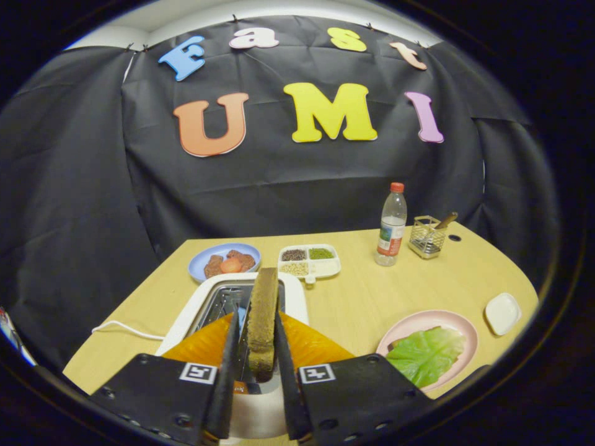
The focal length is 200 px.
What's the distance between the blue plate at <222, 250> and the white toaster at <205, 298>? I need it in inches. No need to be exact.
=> 17 in.
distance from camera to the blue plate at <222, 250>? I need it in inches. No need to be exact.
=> 24 in.
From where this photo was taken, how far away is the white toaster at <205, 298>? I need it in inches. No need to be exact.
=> 8 in.
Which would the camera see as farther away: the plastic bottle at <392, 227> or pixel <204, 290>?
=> The plastic bottle at <392, 227>.
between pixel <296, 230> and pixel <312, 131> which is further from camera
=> Pixel <296, 230>.
